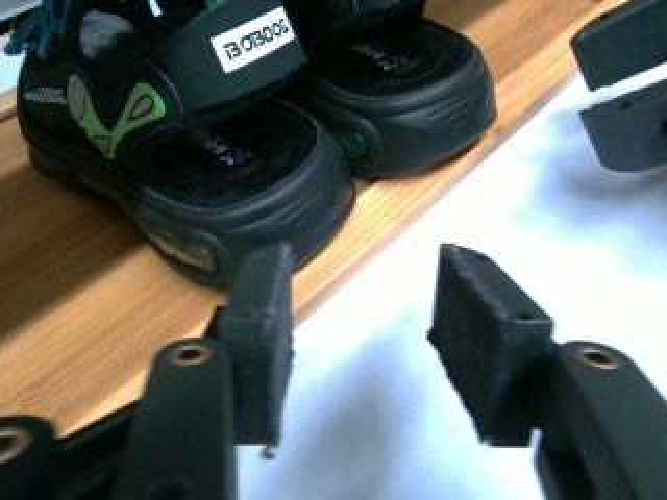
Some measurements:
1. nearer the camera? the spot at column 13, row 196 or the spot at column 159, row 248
The spot at column 159, row 248.
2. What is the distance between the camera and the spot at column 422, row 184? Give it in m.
About 0.173 meters.
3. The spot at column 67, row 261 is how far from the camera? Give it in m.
About 0.171 meters.
